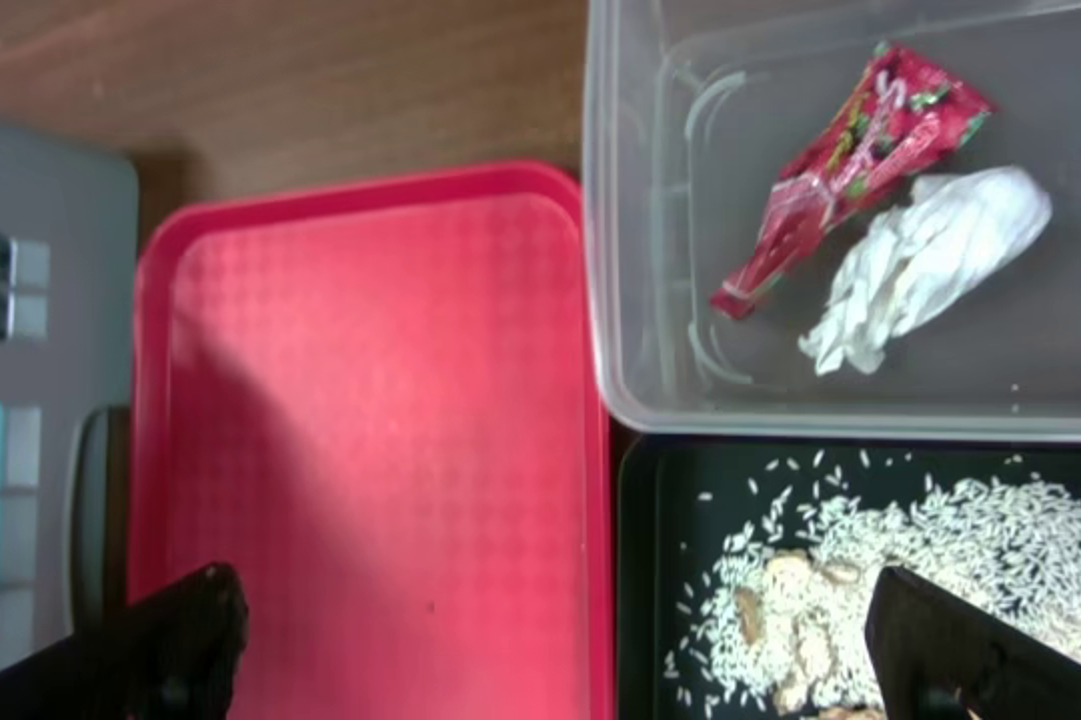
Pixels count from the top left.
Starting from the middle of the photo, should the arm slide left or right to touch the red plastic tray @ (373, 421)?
left
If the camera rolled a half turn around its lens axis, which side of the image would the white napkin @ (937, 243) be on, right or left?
left
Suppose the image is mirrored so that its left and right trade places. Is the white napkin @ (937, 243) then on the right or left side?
left
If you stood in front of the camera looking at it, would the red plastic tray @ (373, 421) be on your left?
no
